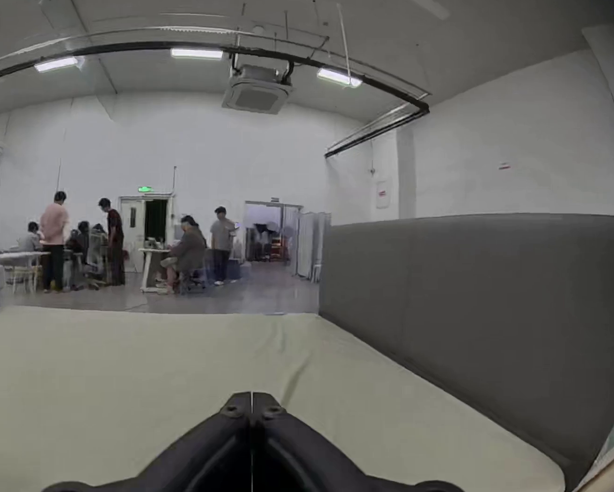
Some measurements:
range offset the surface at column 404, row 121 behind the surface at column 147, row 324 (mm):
4251
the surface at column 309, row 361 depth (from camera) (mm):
856
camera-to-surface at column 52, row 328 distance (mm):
737
